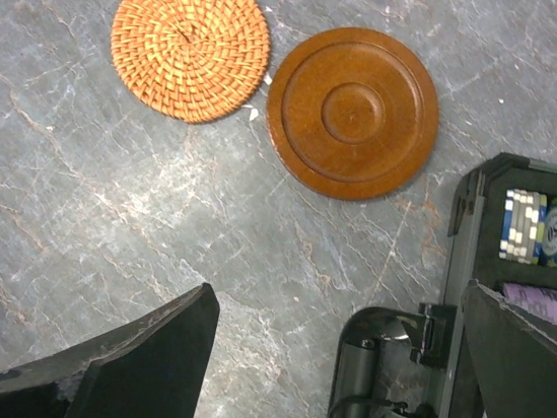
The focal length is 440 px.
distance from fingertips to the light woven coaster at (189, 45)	8.4in
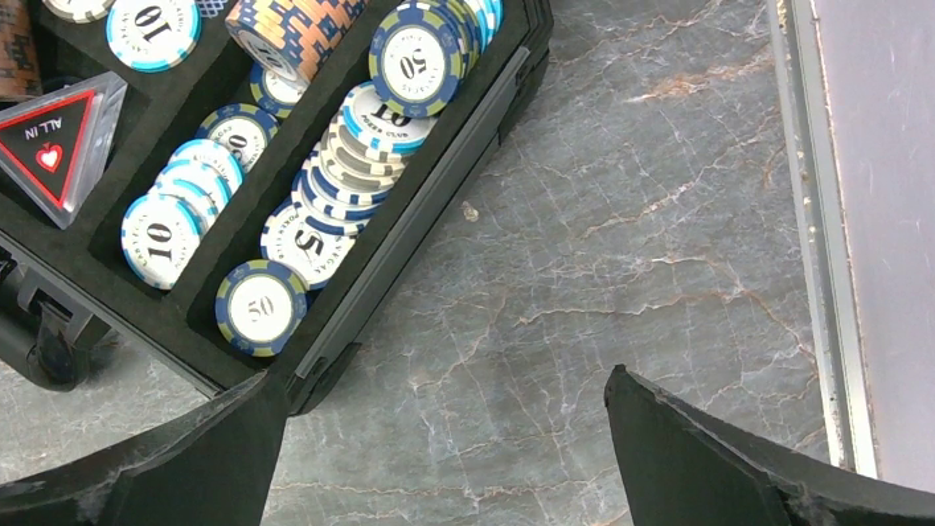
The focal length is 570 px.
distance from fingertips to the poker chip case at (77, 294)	6.7in
